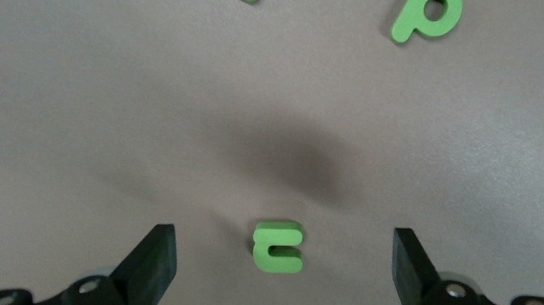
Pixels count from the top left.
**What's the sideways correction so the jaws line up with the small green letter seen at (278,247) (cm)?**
Left 0.5 cm.

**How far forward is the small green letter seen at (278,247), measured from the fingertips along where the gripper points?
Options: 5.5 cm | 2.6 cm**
2.6 cm

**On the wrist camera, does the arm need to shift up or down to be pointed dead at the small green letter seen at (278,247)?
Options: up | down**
down

